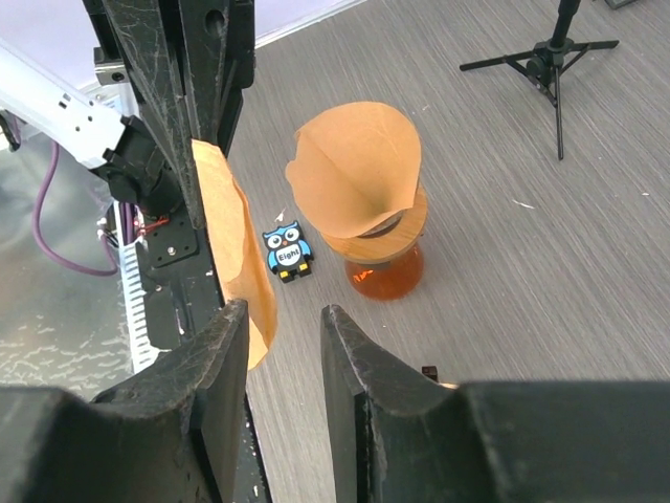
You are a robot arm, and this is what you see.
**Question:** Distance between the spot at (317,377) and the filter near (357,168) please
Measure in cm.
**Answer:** 23.9 cm

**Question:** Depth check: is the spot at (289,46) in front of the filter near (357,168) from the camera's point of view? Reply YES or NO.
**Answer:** NO

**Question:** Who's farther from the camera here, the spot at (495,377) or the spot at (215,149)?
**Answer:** The spot at (495,377)

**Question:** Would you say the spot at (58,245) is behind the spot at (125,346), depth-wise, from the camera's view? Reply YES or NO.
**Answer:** YES

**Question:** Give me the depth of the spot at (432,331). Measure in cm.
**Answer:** 50.2 cm

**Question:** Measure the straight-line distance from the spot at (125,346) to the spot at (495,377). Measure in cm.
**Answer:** 43.6 cm

